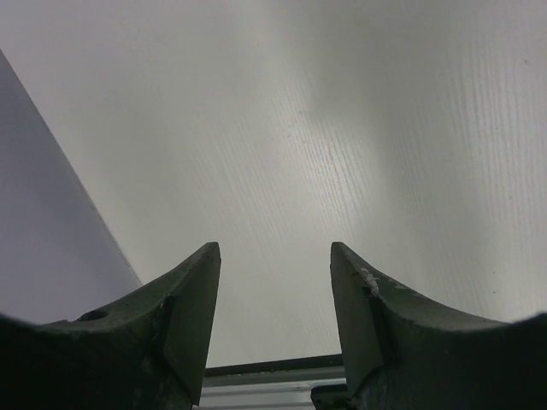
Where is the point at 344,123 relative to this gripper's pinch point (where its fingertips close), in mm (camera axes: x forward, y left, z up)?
(139, -59, 89)

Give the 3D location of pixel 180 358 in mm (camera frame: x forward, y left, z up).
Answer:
(87, 26, -41)

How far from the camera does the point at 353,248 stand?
0.338m

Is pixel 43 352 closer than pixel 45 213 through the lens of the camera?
Yes

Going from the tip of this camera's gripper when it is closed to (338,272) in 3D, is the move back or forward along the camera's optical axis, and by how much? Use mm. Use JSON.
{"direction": "back", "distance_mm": 22}

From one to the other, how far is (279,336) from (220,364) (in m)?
0.110

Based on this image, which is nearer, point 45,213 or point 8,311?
point 8,311

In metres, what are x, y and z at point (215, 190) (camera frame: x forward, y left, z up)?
(0.343, 0.065, 0.015)

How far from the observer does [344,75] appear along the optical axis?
27.2cm

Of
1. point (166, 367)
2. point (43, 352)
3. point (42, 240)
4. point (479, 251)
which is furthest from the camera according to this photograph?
point (42, 240)

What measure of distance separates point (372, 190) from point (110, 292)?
0.354 m

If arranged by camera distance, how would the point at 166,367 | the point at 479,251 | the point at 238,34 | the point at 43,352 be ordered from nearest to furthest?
the point at 43,352 → the point at 166,367 → the point at 238,34 → the point at 479,251

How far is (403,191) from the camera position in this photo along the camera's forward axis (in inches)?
11.93

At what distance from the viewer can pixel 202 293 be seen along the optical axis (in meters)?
0.113

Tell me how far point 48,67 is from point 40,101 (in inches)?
1.55

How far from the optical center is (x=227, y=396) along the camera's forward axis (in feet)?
1.595

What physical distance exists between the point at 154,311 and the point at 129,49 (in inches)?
11.74

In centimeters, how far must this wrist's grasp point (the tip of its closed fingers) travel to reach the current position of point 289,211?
18.8

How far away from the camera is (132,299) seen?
0.279 feet

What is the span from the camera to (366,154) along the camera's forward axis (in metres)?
0.296

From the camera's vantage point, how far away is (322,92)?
0.281 meters

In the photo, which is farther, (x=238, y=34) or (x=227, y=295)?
(x=227, y=295)

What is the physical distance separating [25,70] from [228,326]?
359 mm

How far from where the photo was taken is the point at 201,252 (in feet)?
0.414

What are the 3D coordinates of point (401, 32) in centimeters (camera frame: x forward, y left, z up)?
(25.1, -9.3, 13.1)

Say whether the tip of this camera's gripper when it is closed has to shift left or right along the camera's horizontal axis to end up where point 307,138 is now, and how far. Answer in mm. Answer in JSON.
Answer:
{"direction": "right", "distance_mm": 28}

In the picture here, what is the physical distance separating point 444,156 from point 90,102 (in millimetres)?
339
